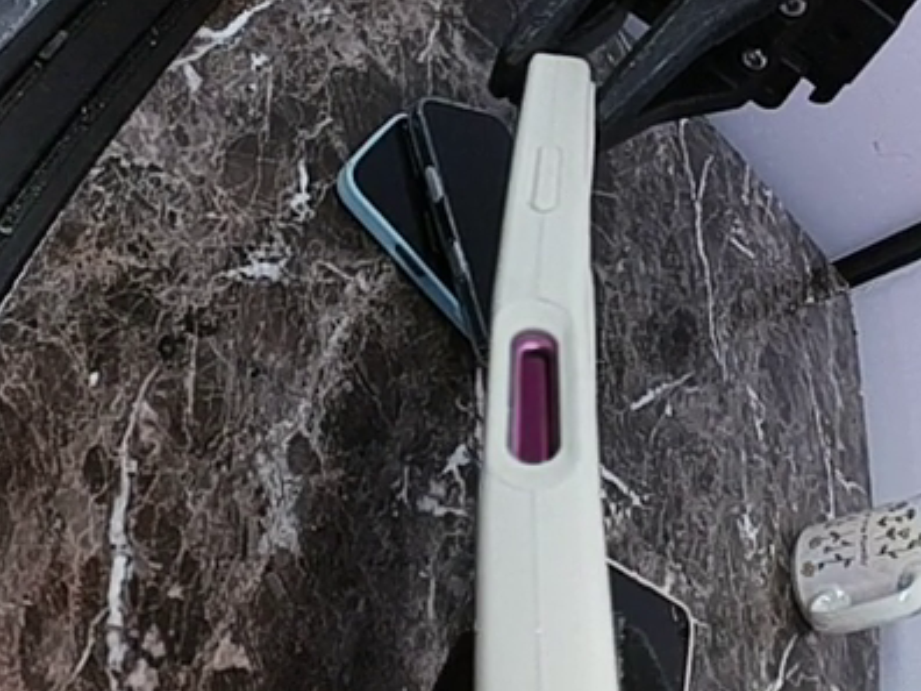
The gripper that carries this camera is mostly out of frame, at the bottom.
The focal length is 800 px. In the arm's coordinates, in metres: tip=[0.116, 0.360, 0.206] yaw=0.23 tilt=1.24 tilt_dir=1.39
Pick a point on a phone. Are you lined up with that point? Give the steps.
Phone: at (384, 191)
Spot straight below the gripper: (84, 658)
Gap right in the image ≈ 0.086 m
Gap up in the image ≈ 0.228 m
Image right, in the arm's axes = (cos(yaw), sin(yaw)) = (cos(0.23), sin(0.23)) = (0.974, 0.228)
Image up, in the arm's axes = (-sin(yaw), cos(yaw)) = (-0.228, 0.974)
Move = gap right × image right + gap up × image up = 0.086 × (0.974, 0.228) + 0.228 × (-0.228, 0.974) = (0.032, 0.242) m
Target = tip + move = (0.116, 0.360) + (0.032, 0.242) = (0.148, 0.602) m
Length of the move = √(0.032² + 0.242²) = 0.244 m
Lined up (within 0.02 m)? 0.244 ≥ 0.02, so no
